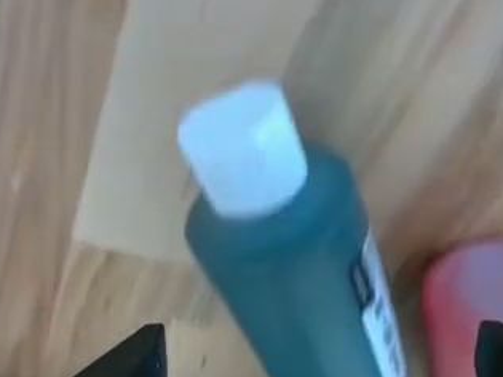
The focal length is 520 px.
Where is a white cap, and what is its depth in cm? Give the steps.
Position in the image: (240, 141)
Endpoints: (220, 94), (271, 211)
Size in pixels = sqrt((271 - 220)^2 + (211 - 94)^2) = 128 px
Real size: about 3.1 cm
Distance = focal length * real size / size in pixels = 520 * 3.1 / 128 = 12.6 cm
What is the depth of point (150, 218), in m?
0.177
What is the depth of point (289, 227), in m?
0.130
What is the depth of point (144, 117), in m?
0.151
